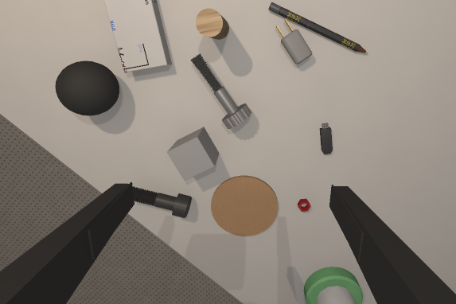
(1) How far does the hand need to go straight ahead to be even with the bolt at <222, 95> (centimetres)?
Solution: around 20.5 centimetres
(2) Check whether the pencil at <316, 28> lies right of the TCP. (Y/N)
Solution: Y
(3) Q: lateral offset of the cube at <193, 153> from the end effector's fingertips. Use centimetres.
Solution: left 6.0 centimetres
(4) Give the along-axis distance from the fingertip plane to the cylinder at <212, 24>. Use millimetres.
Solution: around 161 millimetres
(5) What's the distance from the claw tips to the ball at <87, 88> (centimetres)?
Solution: around 24.5 centimetres
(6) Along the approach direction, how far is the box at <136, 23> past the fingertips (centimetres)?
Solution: around 21.3 centimetres
